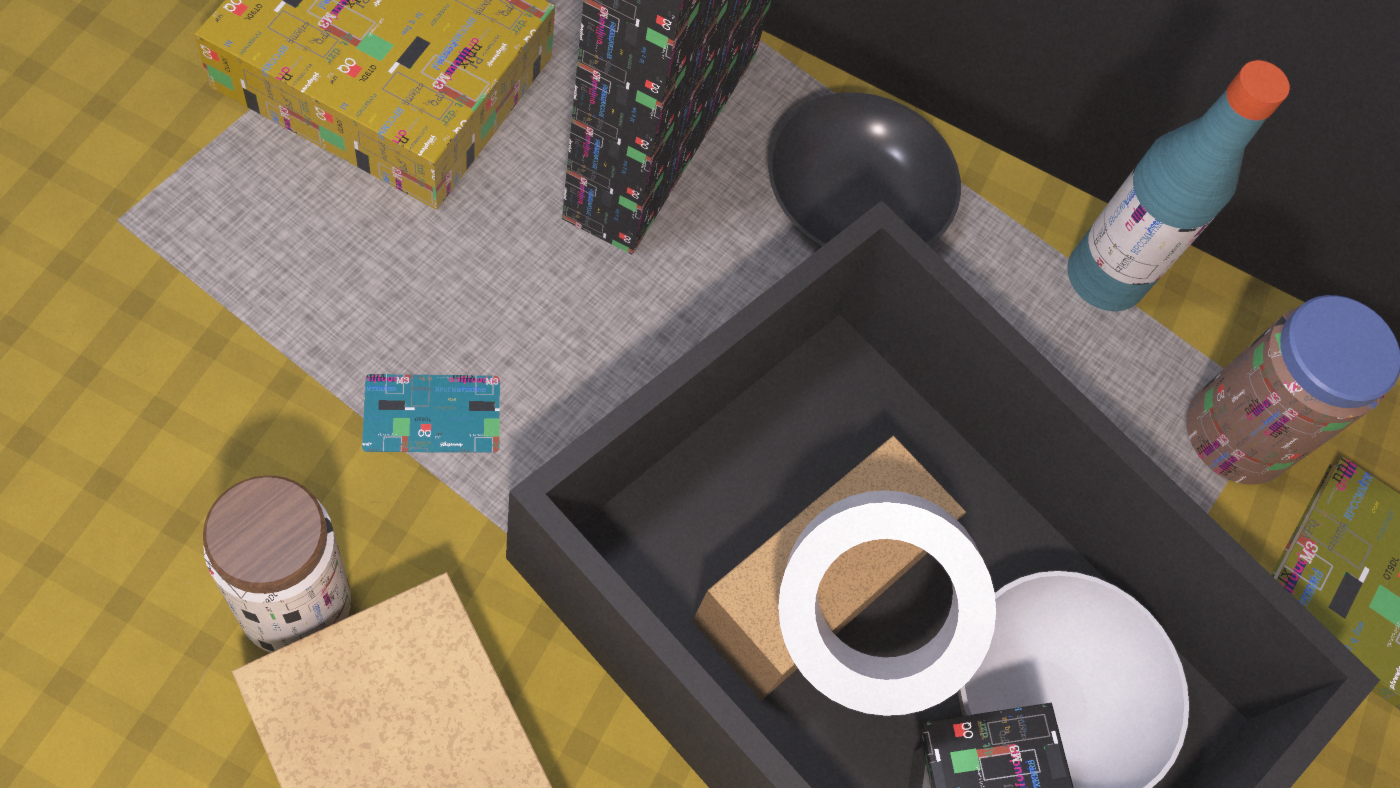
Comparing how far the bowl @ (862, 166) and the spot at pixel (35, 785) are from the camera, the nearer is the spot at pixel (35, 785).
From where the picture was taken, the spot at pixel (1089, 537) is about 91.9cm away.
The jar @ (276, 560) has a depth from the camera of 72.7cm.
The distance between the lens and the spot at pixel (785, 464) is 93.6cm.
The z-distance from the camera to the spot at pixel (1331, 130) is 125.7cm.
